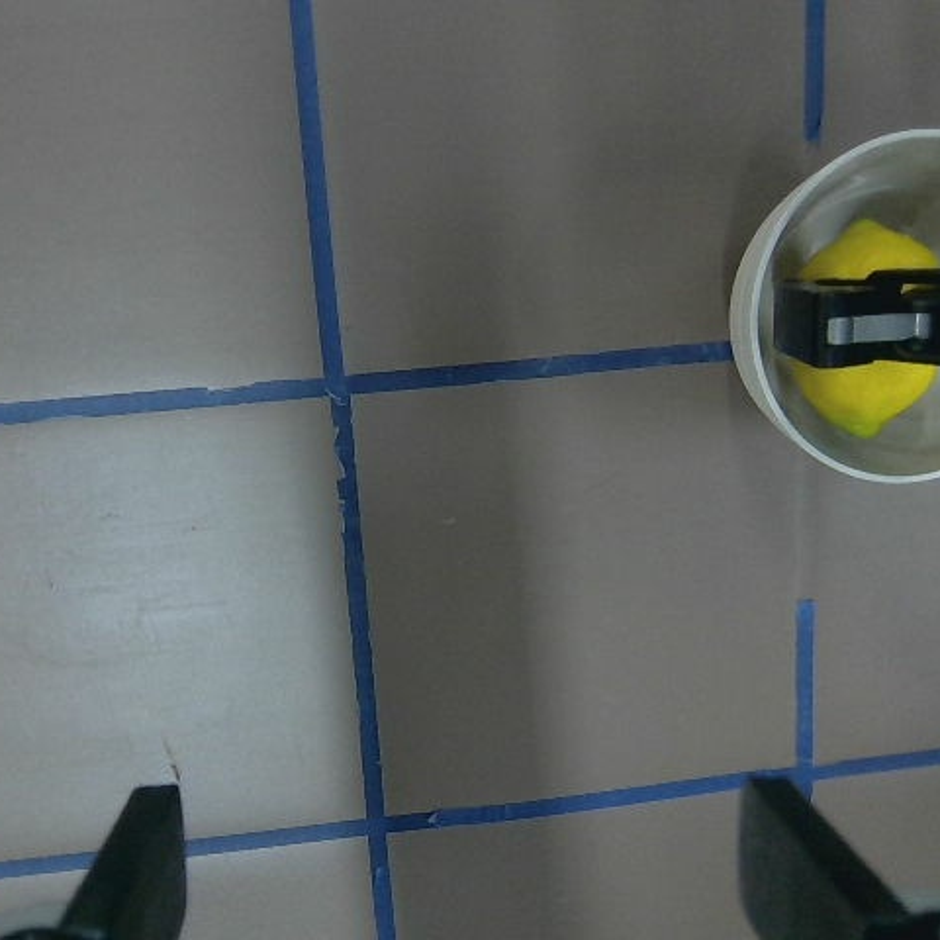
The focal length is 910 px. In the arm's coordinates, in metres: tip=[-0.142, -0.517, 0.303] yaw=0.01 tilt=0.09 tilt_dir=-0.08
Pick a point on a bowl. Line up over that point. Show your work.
Bowl: pixel (931, 185)
Where the gripper would land: (362, 516)
Error right in the image ≈ 0.260 m
Error up in the image ≈ 0.152 m
Image right, in the arm's axes = (cos(yaw), sin(yaw)) = (cos(0.01), sin(0.01)) = (1.000, 0.010)
Image up, in the arm's axes = (-sin(yaw), cos(yaw)) = (-0.010, 1.000)
Move = error right × image right + error up × image up = 0.260 × (1.000, 0.010) + 0.152 × (-0.010, 1.000) = (0.258, 0.155) m
Goal = tip + move = (-0.142, -0.517) + (0.258, 0.155) = (0.116, -0.362) m
Length of the move = √(0.258² + 0.155²) = 0.301 m
Lined up already (within 0.02 m)? 0.301 ≥ 0.02, so no
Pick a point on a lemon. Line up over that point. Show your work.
Lemon: pixel (856, 400)
Where the gripper would land: (362, 516)
Error right in the image ≈ 0.227 m
Error up in the image ≈ 0.055 m
Image right, in the arm's axes = (cos(yaw), sin(yaw)) = (cos(0.01), sin(0.01)) = (1.000, 0.010)
Image up, in the arm's axes = (-sin(yaw), cos(yaw)) = (-0.010, 1.000)
Move = error right × image right + error up × image up = 0.227 × (1.000, 0.010) + 0.055 × (-0.010, 1.000) = (0.226, 0.057) m
Goal = tip + move = (-0.142, -0.517) + (0.226, 0.057) = (0.084, -0.460) m
Length of the move = √(0.226² + 0.057²) = 0.233 m
Lined up already (within 0.02 m)? 0.233 ≥ 0.02, so no
